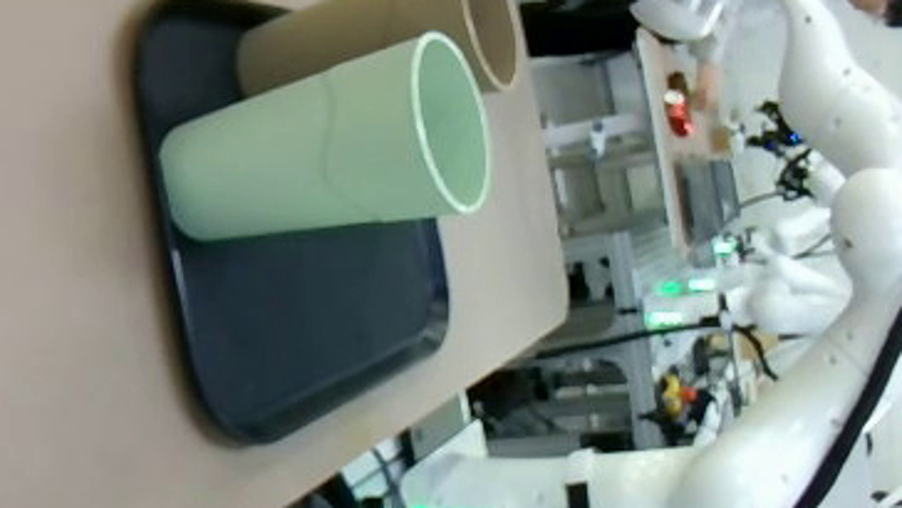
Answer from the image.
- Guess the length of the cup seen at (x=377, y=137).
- About 16.8 centimeters.
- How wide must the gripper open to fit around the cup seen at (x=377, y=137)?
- 7.1 centimeters, roughly.
